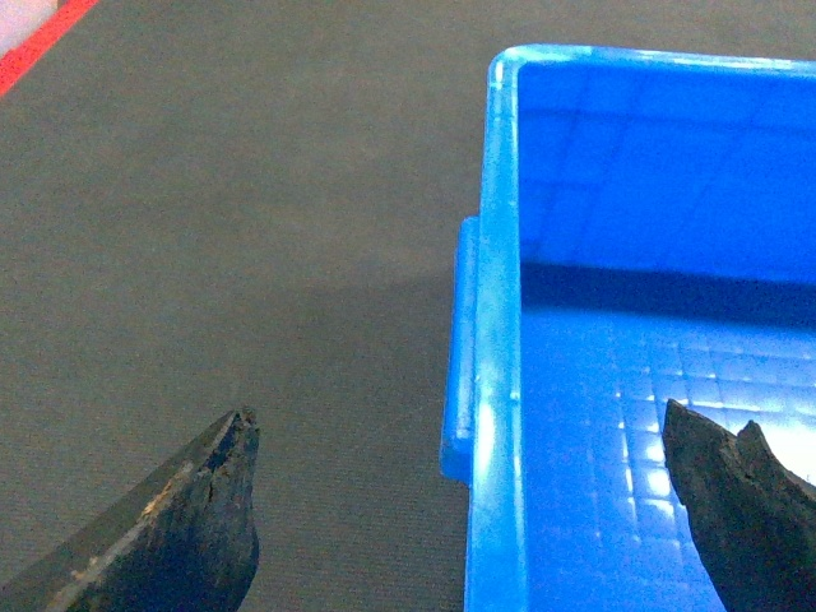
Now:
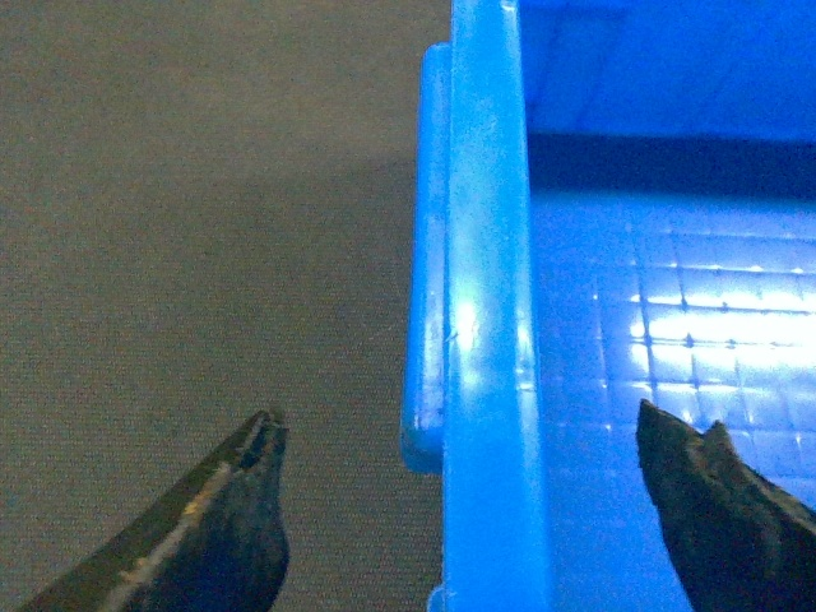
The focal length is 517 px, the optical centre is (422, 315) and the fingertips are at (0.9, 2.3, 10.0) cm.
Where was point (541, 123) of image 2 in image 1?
[544, 257]
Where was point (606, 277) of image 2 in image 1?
[595, 378]
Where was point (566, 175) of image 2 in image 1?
[567, 297]
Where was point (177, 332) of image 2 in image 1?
[253, 401]
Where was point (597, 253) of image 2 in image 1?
[587, 357]
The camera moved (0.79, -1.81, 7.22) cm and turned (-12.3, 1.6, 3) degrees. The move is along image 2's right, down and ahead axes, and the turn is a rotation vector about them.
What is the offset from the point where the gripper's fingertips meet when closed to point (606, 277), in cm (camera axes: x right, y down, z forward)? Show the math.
Same point in image 1: (595, 378)
Lens distortion: small
Without the rotation = (595, 378) rotated by (12.3, -1.6, -3) degrees = (579, 258)
Parallax in x = 579 − 606 = -27 px
Pixels from centre = 579 − 422 = 157 px
Depth = (focal length × move right − pixels from centre × move ahead) / parallax = (517 × 0.79 − 157 × 7.22) / (-27) = (408.43 − 1133.54) / (-27) = -725.11 / (-27) = 26.9 cm
Right of the camera = (x − centre x) × depth / focal length = (606 − 422) × 26.9 / 517 = 9.6 cm
Down from the camera = (y − centre y) × depth / focal length = (277 − 315) × 26.9 / 517 = -2.0 cm
Offset = (right, down, depth) − fingertips = (9.6, -2.0, 26.9) − (0.9, 2.3, 10.0) = (8.7, -4.3, 16.9) cm
Is that point where the fingertips would close? no
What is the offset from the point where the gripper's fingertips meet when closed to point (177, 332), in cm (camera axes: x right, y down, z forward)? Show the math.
Same point in image 1: (253, 401)
Lens distortion: small
Without the rotation = (253, 401) rotated by (12.3, -1.6, -3) degrees = (241, 299)
Parallax in x = 241 − 177 = 64 px
Pixels from centre = 241 − 422 = -181 px
Depth = (focal length × move right − pixels from centre × move ahead) / parallax = (517 × 0.79 − (-181) × 7.22) / 64 = (408.43 − (-1306.82)) / 64 = 1715.25 / 64 = 26.8 cm
Right of the camera = (x − centre x) × depth / focal length = (177 − 422) × 26.8 / 517 = -12.7 cm
Down from the camera = (y − centre y) × depth / focal length = (332 − 315) × 26.8 / 517 = 0.9 cm
Offset = (right, down, depth) − fingertips = (-12.7, 0.9, 26.8) − (0.9, 2.3, 10.0) = (-13.6, -1.4, 16.8) cm
Is that point where the fingertips would close? no
